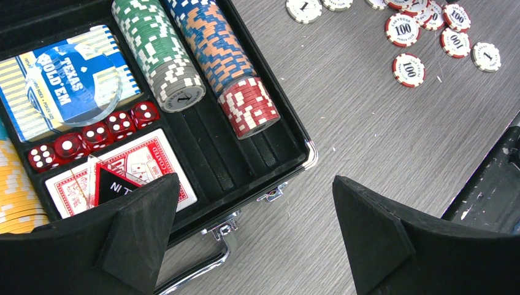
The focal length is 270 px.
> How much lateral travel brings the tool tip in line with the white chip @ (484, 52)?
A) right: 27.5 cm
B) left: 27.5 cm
A
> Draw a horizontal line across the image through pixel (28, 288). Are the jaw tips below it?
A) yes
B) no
B
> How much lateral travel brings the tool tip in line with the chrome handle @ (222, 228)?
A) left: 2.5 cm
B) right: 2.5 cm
A
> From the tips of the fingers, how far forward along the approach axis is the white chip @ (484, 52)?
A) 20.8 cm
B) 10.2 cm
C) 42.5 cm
A
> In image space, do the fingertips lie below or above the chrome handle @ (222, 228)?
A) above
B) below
A
